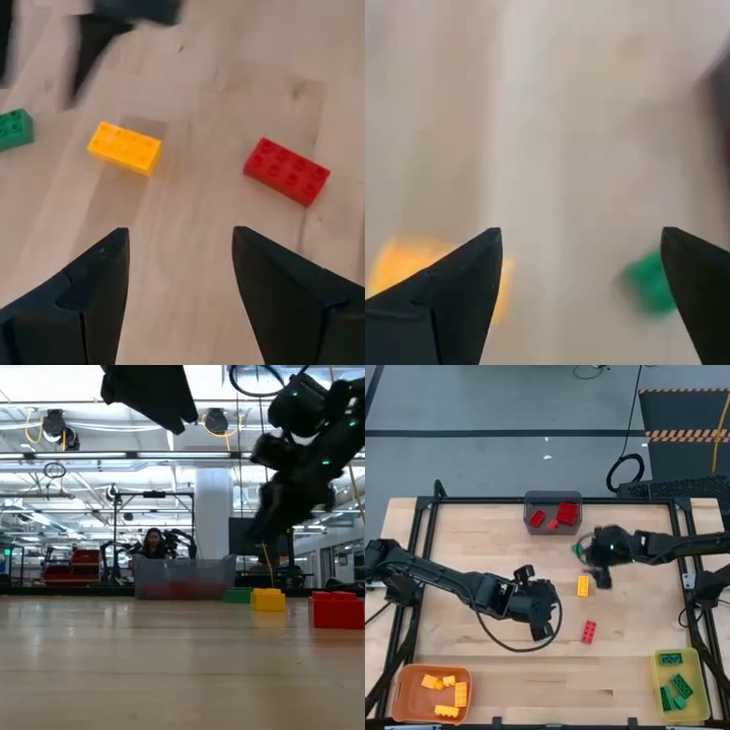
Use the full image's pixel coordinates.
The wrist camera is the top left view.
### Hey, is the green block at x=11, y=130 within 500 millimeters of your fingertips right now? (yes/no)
Yes.

